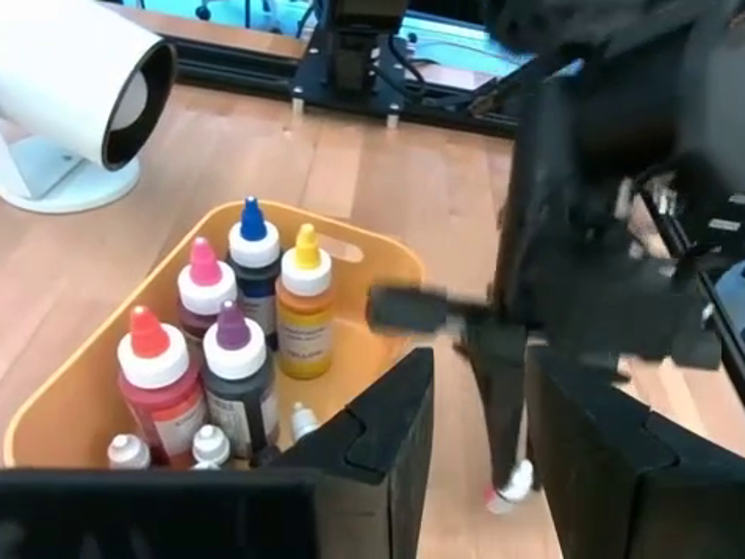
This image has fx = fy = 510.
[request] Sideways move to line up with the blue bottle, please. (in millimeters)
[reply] 113 to the left
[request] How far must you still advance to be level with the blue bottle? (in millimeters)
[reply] 177
